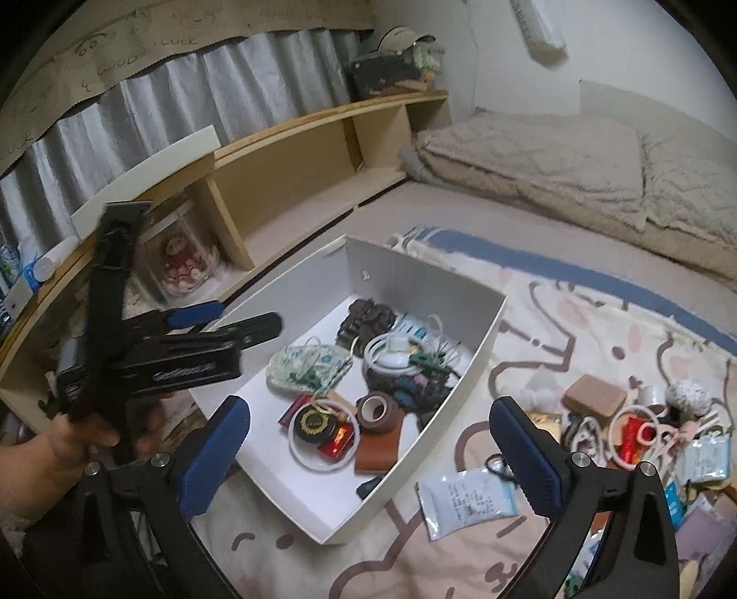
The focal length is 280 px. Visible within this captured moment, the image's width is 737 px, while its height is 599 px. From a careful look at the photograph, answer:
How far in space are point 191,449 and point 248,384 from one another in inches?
13.35

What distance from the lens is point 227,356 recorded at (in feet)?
0.452

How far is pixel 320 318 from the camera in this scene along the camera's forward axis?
1.490 feet

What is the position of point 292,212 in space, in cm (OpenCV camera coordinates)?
(-24.9, -32.8, 83.5)

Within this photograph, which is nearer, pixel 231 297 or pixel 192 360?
pixel 192 360

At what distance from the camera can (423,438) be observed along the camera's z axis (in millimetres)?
207

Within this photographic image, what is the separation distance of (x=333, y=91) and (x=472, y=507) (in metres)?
1.257

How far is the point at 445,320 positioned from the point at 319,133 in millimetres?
848

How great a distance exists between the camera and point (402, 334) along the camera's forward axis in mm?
393

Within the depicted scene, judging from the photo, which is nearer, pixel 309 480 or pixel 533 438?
pixel 533 438

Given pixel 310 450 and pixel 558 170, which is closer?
pixel 310 450

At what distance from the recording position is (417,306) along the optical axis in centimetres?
40.4

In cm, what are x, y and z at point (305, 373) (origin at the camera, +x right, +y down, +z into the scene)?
(-8.2, 7.2, 34.2)

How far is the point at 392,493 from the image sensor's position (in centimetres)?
23.3

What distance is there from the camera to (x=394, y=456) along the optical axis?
0.274m

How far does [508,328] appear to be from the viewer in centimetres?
38.5

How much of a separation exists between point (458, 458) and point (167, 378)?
278mm

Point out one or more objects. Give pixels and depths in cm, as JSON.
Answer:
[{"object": "white packet", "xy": [465, 502], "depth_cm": 21.7}, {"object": "folded beige blanket", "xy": [576, 161], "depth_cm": 53.3}]
